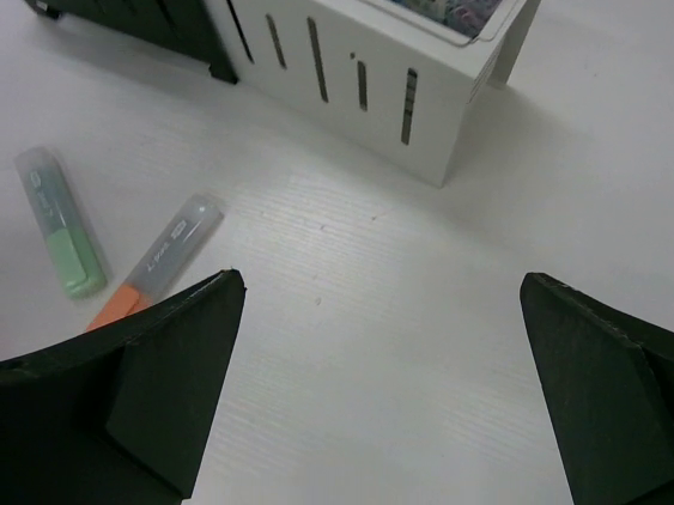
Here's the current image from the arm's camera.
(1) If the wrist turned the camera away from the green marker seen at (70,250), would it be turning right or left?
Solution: right
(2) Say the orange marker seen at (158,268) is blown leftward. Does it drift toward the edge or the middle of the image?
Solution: the edge
